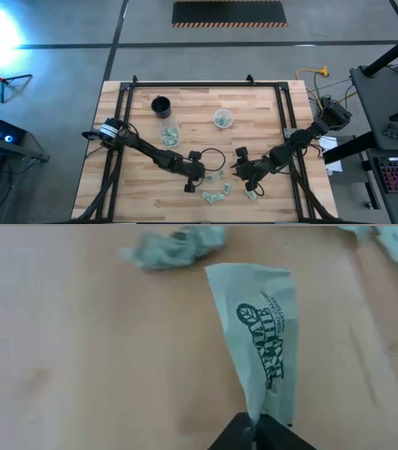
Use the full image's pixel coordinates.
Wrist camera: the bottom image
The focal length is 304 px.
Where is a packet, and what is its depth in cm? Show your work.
Position in the image: (263, 334)
Edge pixels: (245, 263), (290, 425)
Apparent size = sqrt((290 - 245)**2 + (425 - 263)**2) = 168 px
Real size ~ 6.2 cm
Depth = focal length * real size / apparent size = 304 * 6.2 / 168 = 11.2 cm
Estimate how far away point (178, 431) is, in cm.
11.4
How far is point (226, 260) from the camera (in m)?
0.14
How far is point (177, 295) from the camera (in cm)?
13.6
